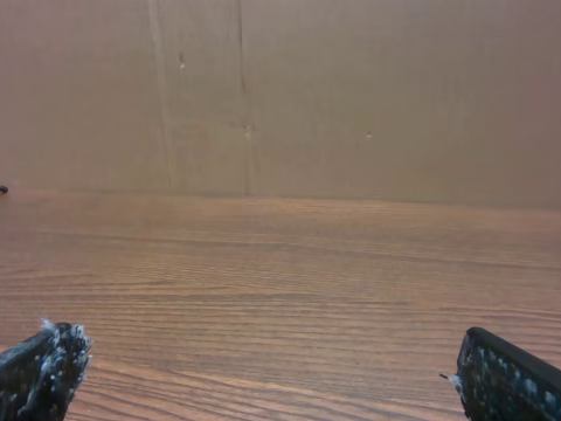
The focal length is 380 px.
distance from camera to pixel (471, 241) = 50.7 cm
estimated depth of pixel (8, 159) = 72.9 cm
distance camera to pixel (441, 64) = 53.4 cm
pixel (387, 87) depth = 55.8 cm
pixel (300, 91) depth from viewpoint = 58.3 cm
pixel (367, 88) z distance from camera = 56.4 cm
